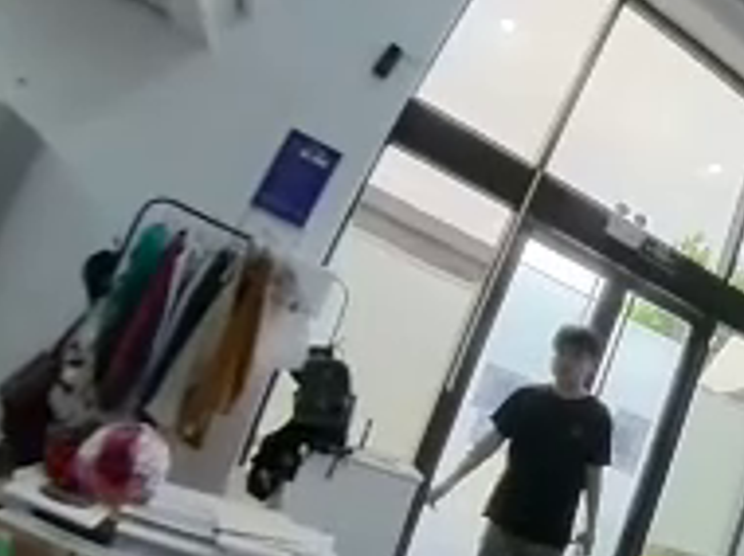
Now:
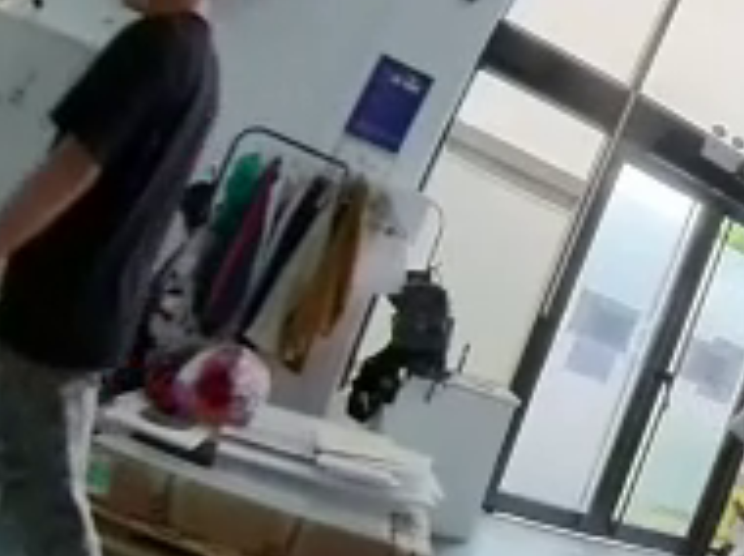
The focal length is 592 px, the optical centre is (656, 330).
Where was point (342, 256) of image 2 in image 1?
[245, 331]
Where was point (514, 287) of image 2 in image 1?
[418, 362]
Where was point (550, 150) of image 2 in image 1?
[459, 221]
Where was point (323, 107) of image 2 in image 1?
[230, 179]
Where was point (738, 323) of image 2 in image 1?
[641, 394]
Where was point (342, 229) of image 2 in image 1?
[246, 303]
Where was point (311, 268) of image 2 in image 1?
[213, 343]
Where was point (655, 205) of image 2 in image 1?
[560, 280]
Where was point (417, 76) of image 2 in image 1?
[325, 151]
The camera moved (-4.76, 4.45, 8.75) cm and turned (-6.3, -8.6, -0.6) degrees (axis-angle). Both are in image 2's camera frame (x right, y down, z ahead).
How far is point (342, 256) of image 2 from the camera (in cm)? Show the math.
Match in image 1: (245, 331)
Lens distortion: too large to triangulate
Estimated depth ≈ 222.6 cm
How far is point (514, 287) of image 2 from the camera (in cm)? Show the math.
Match in image 1: (418, 362)
Lens distortion: too large to triangulate
Estimated depth ≈ 333.9 cm
